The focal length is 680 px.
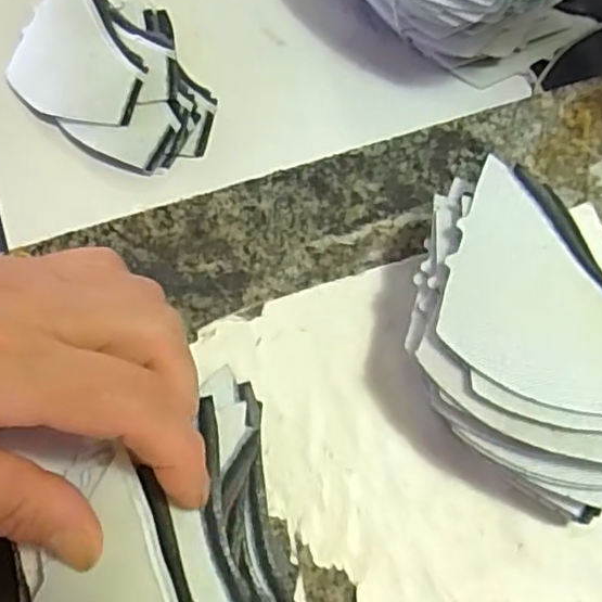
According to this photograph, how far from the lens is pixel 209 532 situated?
225 mm

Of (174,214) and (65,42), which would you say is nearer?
(174,214)

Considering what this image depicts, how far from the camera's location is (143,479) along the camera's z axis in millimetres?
228

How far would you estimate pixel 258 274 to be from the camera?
274 mm

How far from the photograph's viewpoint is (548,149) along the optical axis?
11.40 inches

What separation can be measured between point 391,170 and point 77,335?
5.91 inches

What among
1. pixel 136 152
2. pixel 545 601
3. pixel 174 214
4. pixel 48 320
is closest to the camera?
pixel 48 320

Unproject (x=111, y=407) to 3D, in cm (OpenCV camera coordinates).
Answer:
(-5.3, 2.9, 19.1)

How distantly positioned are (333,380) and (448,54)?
0.17m

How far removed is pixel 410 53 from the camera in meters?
0.34

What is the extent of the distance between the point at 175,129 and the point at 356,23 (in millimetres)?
111

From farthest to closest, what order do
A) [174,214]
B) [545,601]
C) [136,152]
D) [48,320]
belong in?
[136,152], [174,214], [545,601], [48,320]

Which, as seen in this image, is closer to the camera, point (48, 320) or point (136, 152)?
point (48, 320)

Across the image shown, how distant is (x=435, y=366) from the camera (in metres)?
0.22

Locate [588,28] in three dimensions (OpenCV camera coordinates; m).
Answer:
(0.141, -0.134, 0.330)

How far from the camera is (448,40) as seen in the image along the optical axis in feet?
1.03

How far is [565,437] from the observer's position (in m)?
0.21

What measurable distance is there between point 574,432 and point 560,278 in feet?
0.16

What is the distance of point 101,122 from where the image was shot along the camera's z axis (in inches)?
12.42

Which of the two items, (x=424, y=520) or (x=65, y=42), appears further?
(x=65, y=42)

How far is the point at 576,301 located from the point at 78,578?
180 millimetres

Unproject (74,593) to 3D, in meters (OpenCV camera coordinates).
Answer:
(-0.071, 0.091, 0.218)

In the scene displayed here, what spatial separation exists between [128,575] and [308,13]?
0.28m
